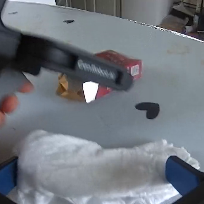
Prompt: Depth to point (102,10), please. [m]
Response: ~2.464 metres

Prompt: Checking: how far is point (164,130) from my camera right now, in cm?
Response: ~20.2 centimetres

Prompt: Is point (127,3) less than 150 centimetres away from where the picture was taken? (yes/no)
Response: no

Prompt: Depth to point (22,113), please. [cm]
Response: ~22.8 centimetres

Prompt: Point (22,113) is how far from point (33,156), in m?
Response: ~0.121 metres

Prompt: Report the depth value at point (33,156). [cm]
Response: ~11.8 centimetres

